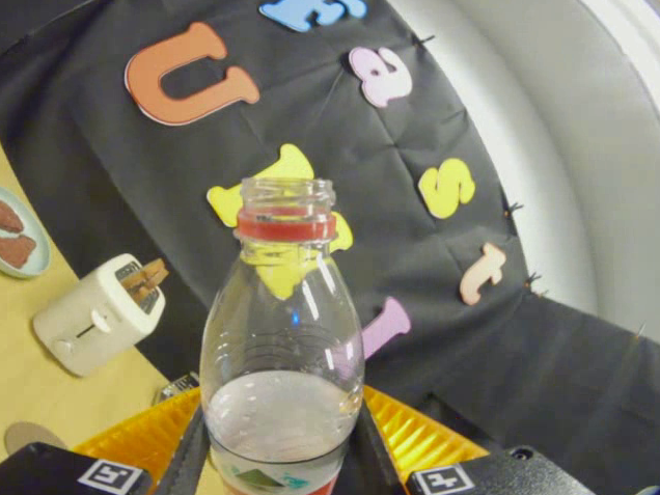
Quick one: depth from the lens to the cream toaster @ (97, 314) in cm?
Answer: 35.8
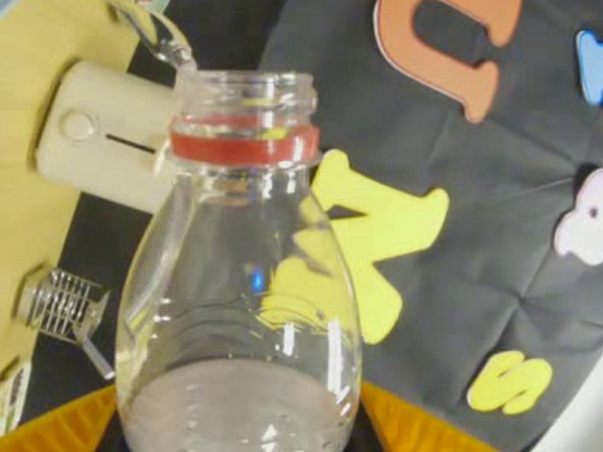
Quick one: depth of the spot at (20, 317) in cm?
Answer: 54.4
